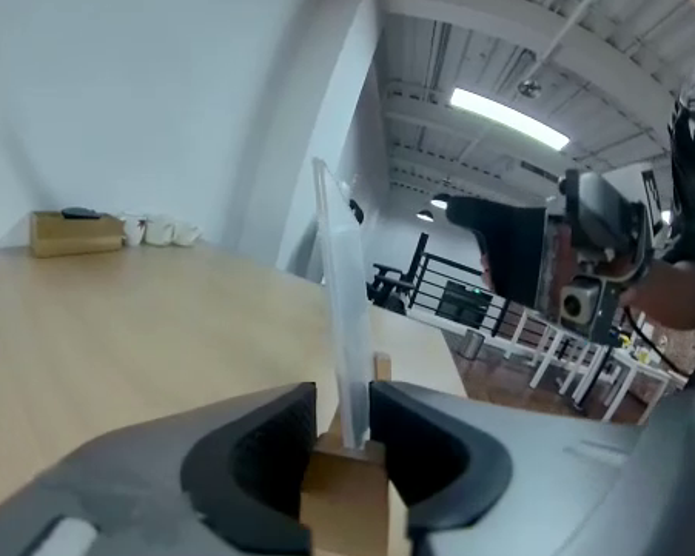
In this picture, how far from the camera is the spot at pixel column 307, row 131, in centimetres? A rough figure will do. Roughly 101 centimetres from the viewpoint.
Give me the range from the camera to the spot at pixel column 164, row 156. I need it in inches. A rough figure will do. About 23 inches.
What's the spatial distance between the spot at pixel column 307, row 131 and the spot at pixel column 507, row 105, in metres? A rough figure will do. Close to 1.73 metres.
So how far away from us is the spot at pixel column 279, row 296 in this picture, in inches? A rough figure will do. Estimated at 23 inches.
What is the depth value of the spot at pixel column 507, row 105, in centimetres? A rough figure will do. Maybe 143 centimetres.
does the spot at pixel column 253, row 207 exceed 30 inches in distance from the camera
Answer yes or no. Yes
